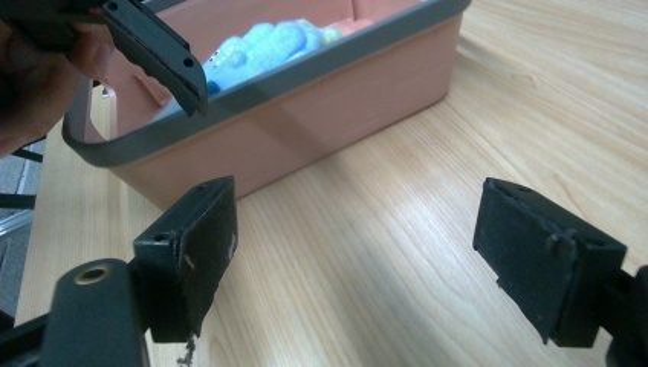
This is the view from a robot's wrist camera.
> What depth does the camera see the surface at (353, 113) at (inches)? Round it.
About 9 inches
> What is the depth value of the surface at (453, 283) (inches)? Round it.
About 7 inches
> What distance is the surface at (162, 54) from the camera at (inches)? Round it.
About 4 inches
